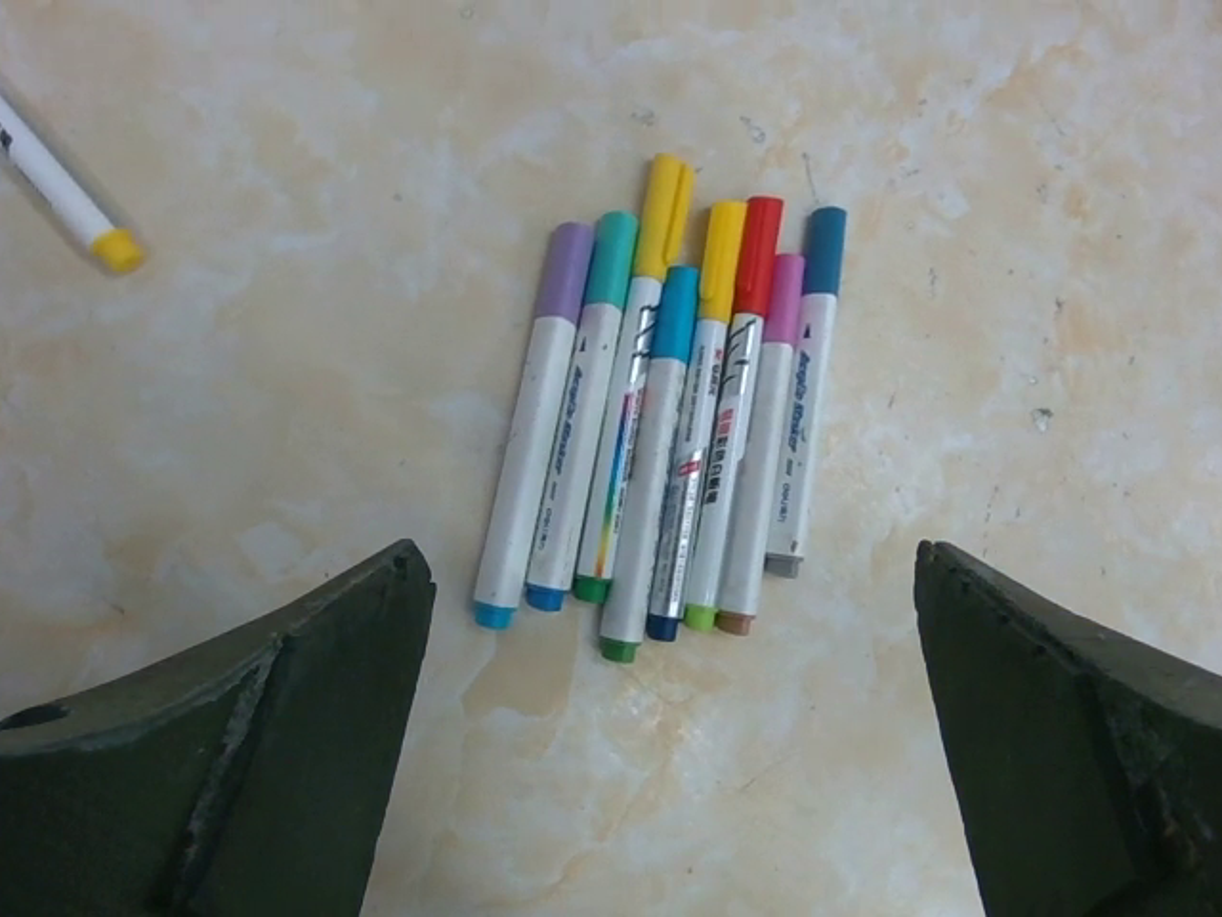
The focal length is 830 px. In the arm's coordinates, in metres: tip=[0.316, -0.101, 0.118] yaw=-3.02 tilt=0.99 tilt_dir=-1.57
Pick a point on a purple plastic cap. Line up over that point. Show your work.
Purple plastic cap: at (560, 295)
Going straight down, the gripper lands at: (608, 560)
Gap right in the picture ~ -0.017 m
Gap up in the picture ~ 0.079 m
Picture right, in the arm's axes = (cos(yaw), sin(yaw)) = (cos(-3.02), sin(-3.02)) = (-0.993, -0.121)
Picture up, in the arm's axes = (-sin(yaw), cos(yaw)) = (0.121, -0.993)
Move = gap right * picture right + gap up * picture up = -0.017 * (-0.993, -0.121) + 0.079 * (0.121, -0.993) = (0.026, -0.076) m
Target = tip + move = (0.316, -0.101) + (0.026, -0.076) = (0.342, -0.177) m
Distance to move = sqrt(0.026**2 + (-0.076)**2) = 0.080 m
Lined up to begin with (within 0.02 m)? 0.080 >= 0.02, so no
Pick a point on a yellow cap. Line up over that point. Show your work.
Yellow cap: at (667, 201)
Going straight down, the gripper lands at: (608, 560)
Gap right in the picture ~ 0.017 m
Gap up in the picture ~ 0.111 m
Picture right, in the arm's axes = (cos(yaw), sin(yaw)) = (cos(-3.02), sin(-3.02)) = (-0.993, -0.121)
Picture up, in the arm's axes = (-sin(yaw), cos(yaw)) = (0.121, -0.993)
Move = gap right * picture right + gap up * picture up = 0.017 * (-0.993, -0.121) + 0.111 * (0.121, -0.993) = (-0.003, -0.112) m
Target = tip + move = (0.316, -0.101) + (-0.003, -0.112) = (0.313, -0.213) m
Distance to move = sqrt((-0.003)**2 + (-0.112)**2) = 0.112 m
Lined up to begin with (within 0.02 m)? 0.112 >= 0.02, so no
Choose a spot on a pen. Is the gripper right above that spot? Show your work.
Pen: at (520, 486)
Going straight down, the gripper lands at: (608, 560)
Gap right in the picture ~ -0.027 m
Gap up in the picture ~ 0.021 m
Picture right, in the arm's axes = (cos(yaw), sin(yaw)) = (cos(-3.02), sin(-3.02)) = (-0.993, -0.121)
Picture up, in the arm's axes = (-sin(yaw), cos(yaw)) = (0.121, -0.993)
Move = gap right * picture right + gap up * picture up = -0.027 * (-0.993, -0.121) + 0.021 * (0.121, -0.993) = (0.029, -0.018) m
Target = tip + move = (0.316, -0.101) + (0.029, -0.018) = (0.345, -0.119) m
Distance to move = sqrt(0.029**2 + (-0.018)**2) = 0.034 m
Lined up (within 0.02 m)? 0.034 >= 0.02, so no
